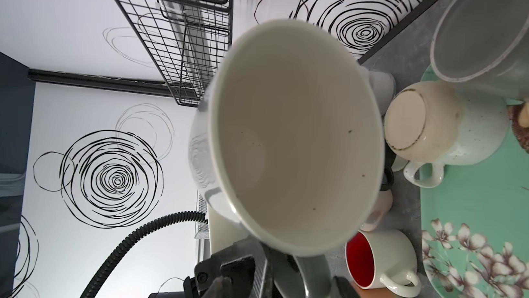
### If the photo is cropped starting at the upper edge, would the cream mug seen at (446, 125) be removed before the handle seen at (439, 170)?
yes

### If you slide a card upward over the picture from the bottom, which of the cream mug or the handle disappears sooner?
the handle

